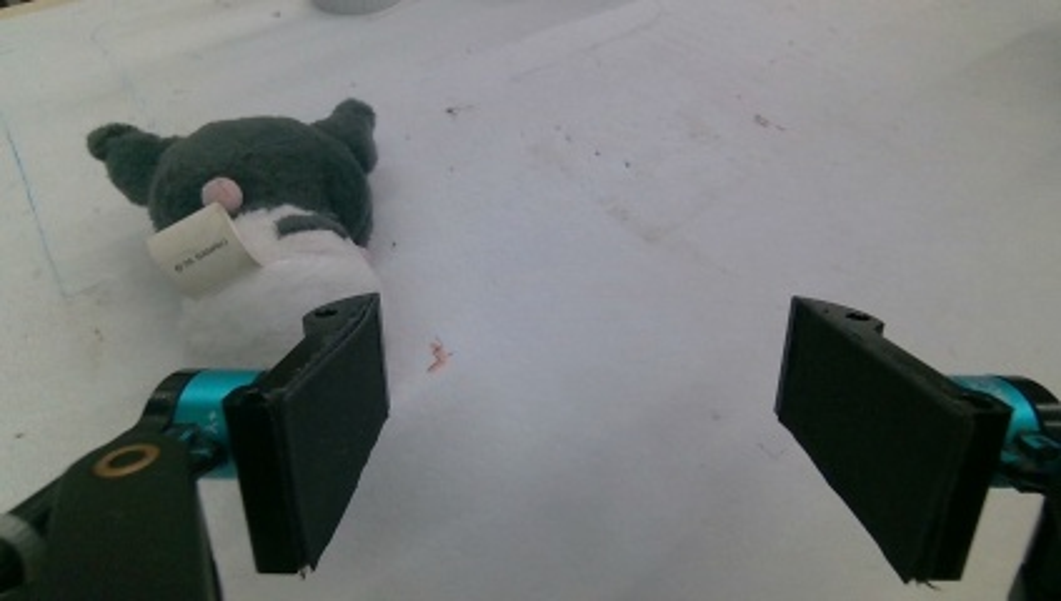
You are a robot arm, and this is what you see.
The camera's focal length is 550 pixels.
Prompt: distance camera the paper tag
Use centimeters. Return JSON.
Response: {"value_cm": 11.8}

Prompt: Grasp planning: width of the paper tag? Use centimeters. Return JSON.
Response: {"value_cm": 1.7}

